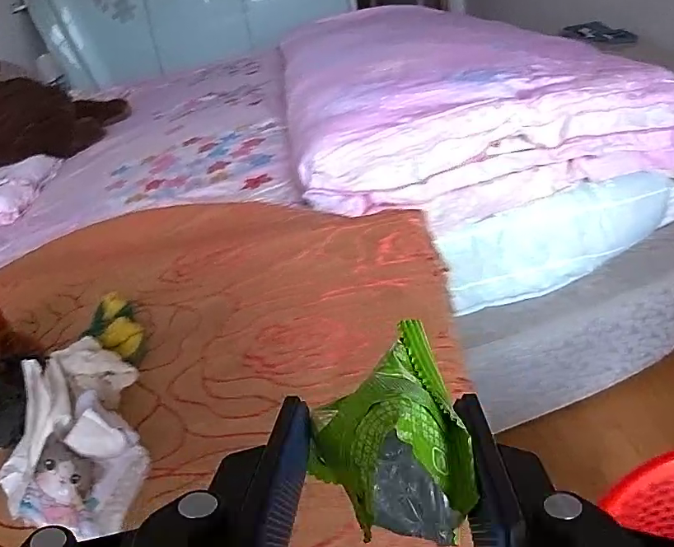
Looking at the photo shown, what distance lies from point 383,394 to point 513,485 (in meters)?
0.035

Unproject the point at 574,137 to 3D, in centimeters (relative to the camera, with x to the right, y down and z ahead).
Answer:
(39.3, -23.1, 76.2)

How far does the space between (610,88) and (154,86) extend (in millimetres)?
1983

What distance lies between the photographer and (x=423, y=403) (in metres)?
0.103

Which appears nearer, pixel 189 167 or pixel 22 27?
pixel 189 167

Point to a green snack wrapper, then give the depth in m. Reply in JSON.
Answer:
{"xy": [395, 447], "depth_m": 0.094}

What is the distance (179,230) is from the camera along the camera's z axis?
53.0 centimetres

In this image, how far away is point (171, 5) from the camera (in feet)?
10.424

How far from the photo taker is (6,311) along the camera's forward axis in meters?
0.433

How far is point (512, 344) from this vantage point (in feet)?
2.569

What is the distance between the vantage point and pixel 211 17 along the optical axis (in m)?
3.286

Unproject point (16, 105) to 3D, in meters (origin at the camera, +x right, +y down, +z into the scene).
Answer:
(-1.063, -0.553, 1.359)

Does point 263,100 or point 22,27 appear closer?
point 263,100

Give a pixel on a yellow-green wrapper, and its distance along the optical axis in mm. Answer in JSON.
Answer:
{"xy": [119, 328], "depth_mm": 333}

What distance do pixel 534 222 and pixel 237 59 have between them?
1.977 m

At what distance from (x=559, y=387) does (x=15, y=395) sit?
868mm

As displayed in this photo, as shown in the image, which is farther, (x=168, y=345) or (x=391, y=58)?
(x=391, y=58)

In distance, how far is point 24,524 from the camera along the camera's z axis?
0.771 ft

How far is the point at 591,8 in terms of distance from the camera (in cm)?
229.4
